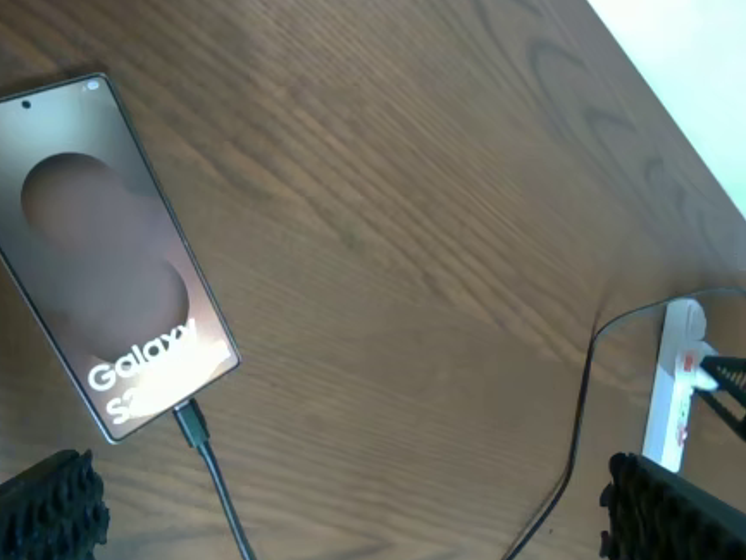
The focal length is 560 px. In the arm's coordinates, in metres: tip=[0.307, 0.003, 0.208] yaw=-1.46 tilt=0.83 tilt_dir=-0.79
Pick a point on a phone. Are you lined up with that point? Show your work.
Phone: at (40, 149)
Going straight down, the gripper lands at: (66, 366)
Offset right in the image ~ -0.012 m
Offset up in the image ~ 0.097 m
Image right, in the arm's axes = (cos(yaw), sin(yaw)) = (cos(-1.46), sin(-1.46)) = (0.111, -0.994)
Image up, in the arm's axes = (-sin(yaw), cos(yaw)) = (0.994, 0.111)
Move = offset right * image right + offset up * image up = -0.012 * (0.111, -0.994) + 0.097 * (0.994, 0.111) = (0.095, 0.023) m
New position = tip + move = (0.307, 0.003) + (0.095, 0.023) = (0.402, 0.026) m
Distance to move = sqrt(0.095**2 + 0.023**2) = 0.098 m
Lined up (within 0.02 m)? 0.098 >= 0.02, so no
